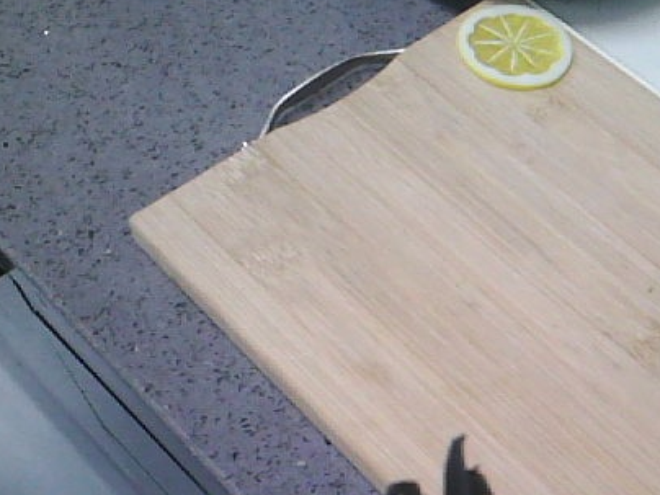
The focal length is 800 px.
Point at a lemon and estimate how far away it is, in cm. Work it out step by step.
Location: (515, 46)
Edges: (458, 47), (570, 47)
Size in the image = 570 - 458 = 112 px
Real size ~ 5.8 cm
Distance from the camera = focal length * real size / size in the image = 800 * 5.8 / 112 = 41.4 cm
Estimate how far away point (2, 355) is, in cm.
120.0
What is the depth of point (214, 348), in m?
0.327
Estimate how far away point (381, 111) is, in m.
0.382
